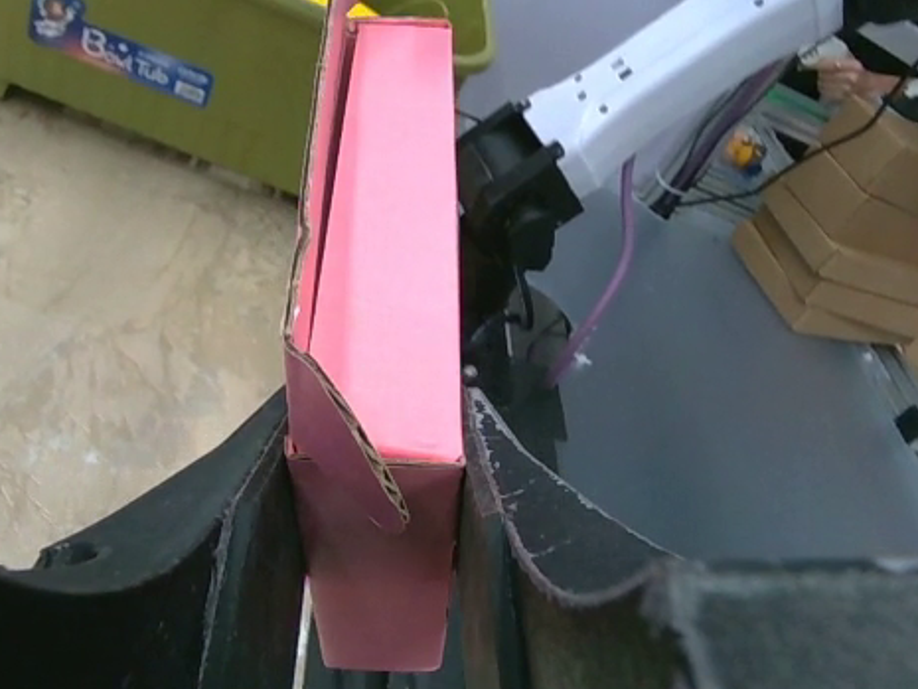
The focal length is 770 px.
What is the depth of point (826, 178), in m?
0.738
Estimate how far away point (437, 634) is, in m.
0.138
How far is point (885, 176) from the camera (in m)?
0.688
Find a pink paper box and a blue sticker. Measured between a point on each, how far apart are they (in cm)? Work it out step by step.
Pink paper box: pixel (376, 451), depth ~ 10.6 cm
Blue sticker: pixel (60, 26), depth ~ 49.3 cm
Offset across the image ~ 29.3 cm
Depth offset = 49.3 - 10.6 = 38.7 cm
Total distance = sqrt(offset across the image**2 + depth offset**2) = sqrt(29.3**2 + 38.7**2) = 48.5 cm
